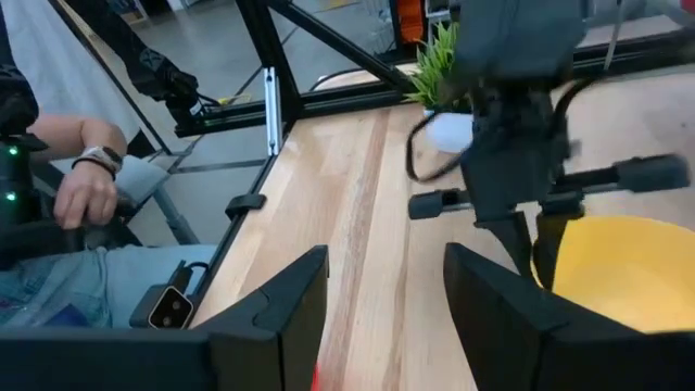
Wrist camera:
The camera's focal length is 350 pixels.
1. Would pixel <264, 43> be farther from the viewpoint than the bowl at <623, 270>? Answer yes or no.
Yes
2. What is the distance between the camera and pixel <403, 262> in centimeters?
37.4 cm
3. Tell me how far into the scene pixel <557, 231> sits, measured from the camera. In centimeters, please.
25.1 cm
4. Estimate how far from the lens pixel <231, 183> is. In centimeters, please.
226.8 cm
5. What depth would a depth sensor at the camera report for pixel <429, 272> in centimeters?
35.8 cm
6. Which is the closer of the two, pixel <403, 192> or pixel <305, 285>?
Pixel <305, 285>
